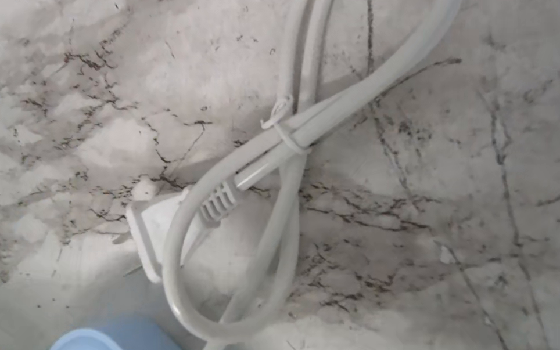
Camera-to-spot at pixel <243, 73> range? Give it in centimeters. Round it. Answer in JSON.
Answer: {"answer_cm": 16}
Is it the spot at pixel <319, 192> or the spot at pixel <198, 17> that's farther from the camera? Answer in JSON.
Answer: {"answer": "spot at pixel <198, 17>"}
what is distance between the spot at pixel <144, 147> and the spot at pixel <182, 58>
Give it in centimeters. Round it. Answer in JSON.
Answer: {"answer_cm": 4}
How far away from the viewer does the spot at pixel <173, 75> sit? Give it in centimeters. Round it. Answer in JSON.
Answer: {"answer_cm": 17}
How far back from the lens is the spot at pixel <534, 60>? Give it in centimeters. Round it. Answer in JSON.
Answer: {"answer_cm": 13}
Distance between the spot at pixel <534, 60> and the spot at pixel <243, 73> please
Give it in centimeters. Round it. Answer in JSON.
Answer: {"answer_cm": 9}
